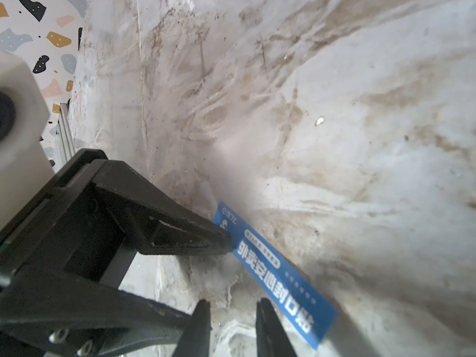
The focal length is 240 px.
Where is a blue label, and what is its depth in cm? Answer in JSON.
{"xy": [305, 306], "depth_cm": 10.2}
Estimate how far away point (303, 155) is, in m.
0.108
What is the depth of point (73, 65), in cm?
54.9
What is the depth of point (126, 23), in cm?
27.9
